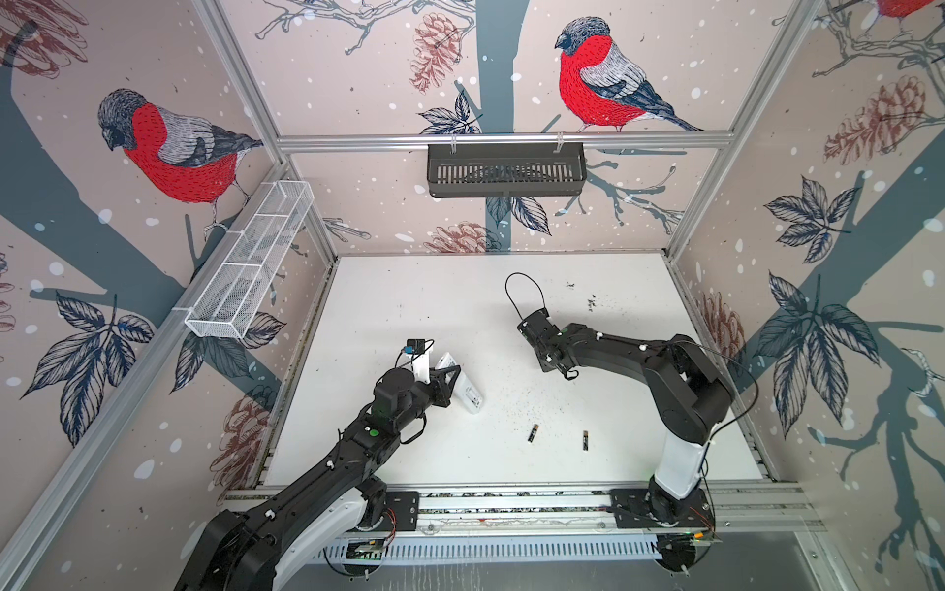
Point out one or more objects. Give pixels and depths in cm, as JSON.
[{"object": "black hanging wire basket", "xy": [456, 171], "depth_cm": 97.9}, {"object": "horizontal aluminium frame bar", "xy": [448, 140], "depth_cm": 93.5}, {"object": "white mesh wire tray", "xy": [253, 255], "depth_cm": 81.8}, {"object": "aluminium mounting rail", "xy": [521, 509], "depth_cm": 75.9}]
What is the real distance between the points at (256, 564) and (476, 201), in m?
0.964
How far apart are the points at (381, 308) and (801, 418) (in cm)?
107.1
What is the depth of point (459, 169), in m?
0.979
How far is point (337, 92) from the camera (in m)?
0.895
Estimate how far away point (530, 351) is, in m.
0.998
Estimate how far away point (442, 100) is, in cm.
91.5
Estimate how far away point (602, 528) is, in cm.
72.6
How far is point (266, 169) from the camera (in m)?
0.970
